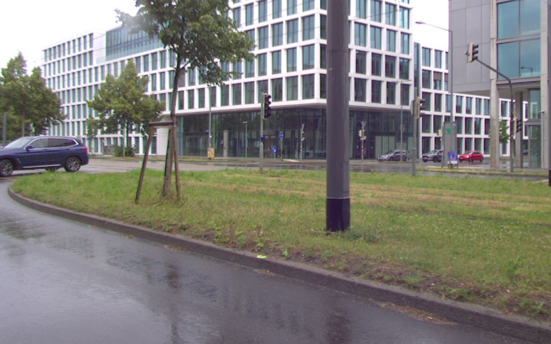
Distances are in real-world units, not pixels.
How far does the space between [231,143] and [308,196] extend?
179 feet

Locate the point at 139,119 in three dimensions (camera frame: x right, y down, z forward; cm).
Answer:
(-1595, -618, 5577)

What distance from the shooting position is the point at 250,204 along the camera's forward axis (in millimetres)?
10795

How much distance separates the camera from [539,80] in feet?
112

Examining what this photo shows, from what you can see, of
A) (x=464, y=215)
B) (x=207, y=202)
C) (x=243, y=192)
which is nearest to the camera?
(x=464, y=215)

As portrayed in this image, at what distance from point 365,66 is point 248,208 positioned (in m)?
49.0

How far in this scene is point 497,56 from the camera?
121 ft

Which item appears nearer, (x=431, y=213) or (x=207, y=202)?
(x=431, y=213)

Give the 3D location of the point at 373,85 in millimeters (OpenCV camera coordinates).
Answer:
(12592, -10764, 56329)

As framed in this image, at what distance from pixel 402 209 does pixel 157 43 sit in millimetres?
6024

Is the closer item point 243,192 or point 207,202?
point 207,202

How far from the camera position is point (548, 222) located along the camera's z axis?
7.74 meters

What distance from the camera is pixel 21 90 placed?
48.0 metres

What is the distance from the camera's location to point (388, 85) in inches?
2256

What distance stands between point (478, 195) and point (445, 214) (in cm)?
458

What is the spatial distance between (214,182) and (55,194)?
666 cm

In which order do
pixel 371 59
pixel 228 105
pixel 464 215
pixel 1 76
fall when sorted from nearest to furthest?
1. pixel 464 215
2. pixel 1 76
3. pixel 371 59
4. pixel 228 105

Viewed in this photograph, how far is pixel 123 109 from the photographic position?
180 ft

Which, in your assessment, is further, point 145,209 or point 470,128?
point 470,128

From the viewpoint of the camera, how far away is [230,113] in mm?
62982

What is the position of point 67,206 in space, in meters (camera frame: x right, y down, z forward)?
(-4.25, 0.67, 10.02)

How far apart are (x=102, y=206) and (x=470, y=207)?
7.88 m

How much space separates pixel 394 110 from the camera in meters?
58.0
